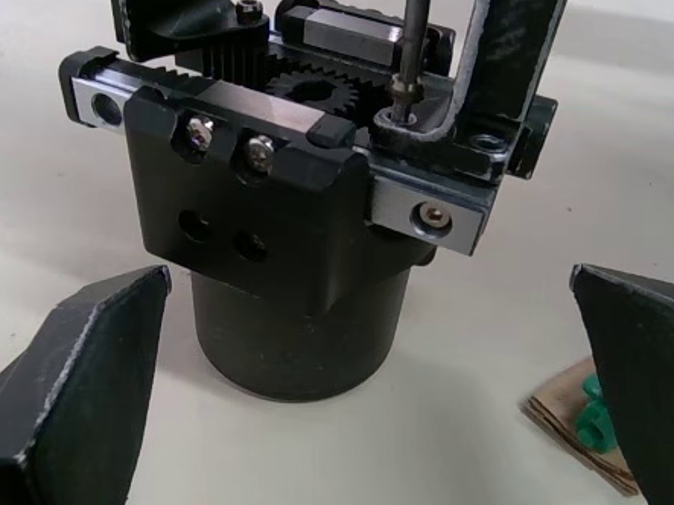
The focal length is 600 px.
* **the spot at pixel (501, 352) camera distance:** 13.9 cm.
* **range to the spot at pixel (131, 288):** 8.7 cm.
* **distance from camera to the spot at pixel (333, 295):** 9.5 cm.
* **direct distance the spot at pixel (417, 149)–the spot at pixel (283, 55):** 4.3 cm.
